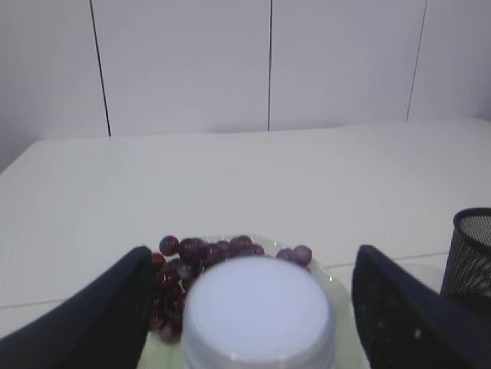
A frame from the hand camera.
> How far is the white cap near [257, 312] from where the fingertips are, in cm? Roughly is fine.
3
